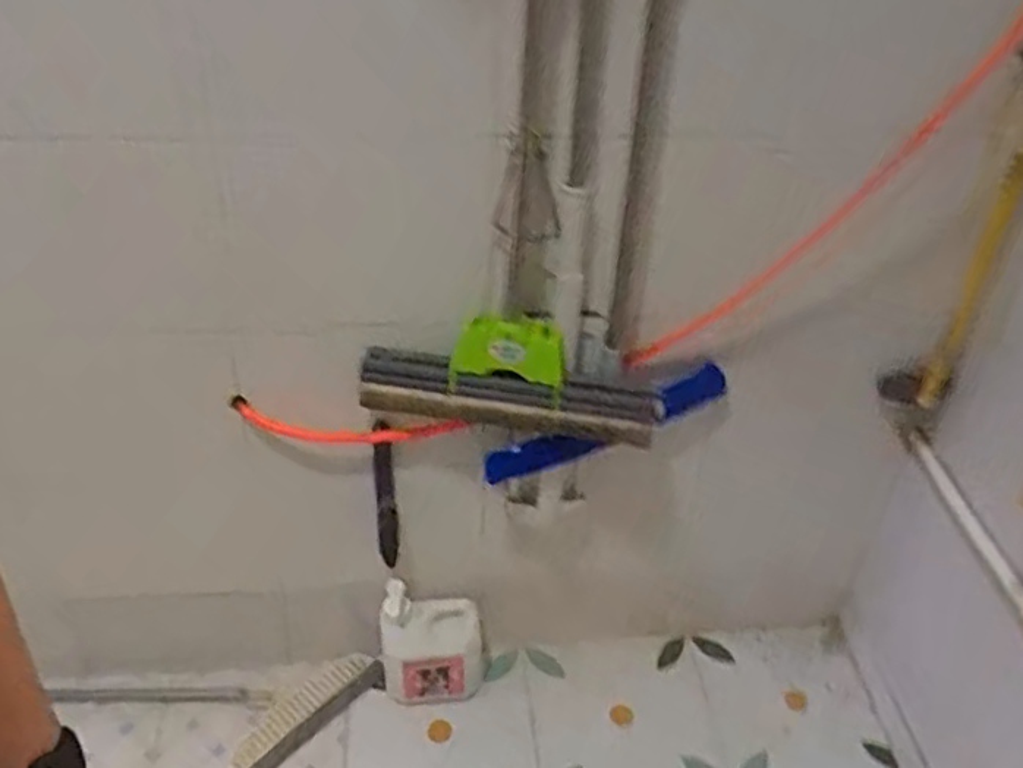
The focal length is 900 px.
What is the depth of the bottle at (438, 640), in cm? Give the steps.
Opposite edges: (401, 579), (401, 703)
Physical size ≈ 19.6 cm
Size in pixels = 703 - 579 = 124 px
Depth = focal length · physical size / size in pixels = 900 · 19.6 / 124 = 142.3 cm
